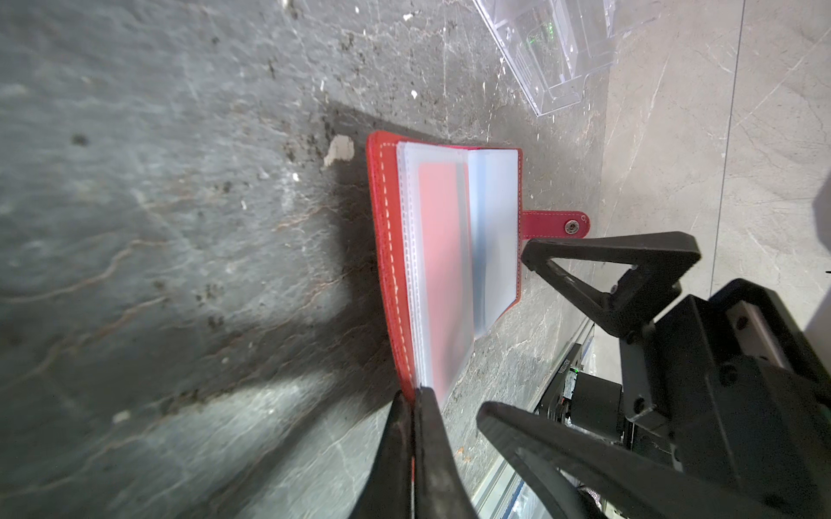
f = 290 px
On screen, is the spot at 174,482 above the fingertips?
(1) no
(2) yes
1
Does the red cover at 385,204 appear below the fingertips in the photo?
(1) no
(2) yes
1
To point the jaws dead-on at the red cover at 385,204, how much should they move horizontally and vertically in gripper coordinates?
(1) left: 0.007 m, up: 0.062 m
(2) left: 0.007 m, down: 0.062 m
1
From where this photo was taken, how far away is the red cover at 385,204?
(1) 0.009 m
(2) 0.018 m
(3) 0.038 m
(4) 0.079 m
4
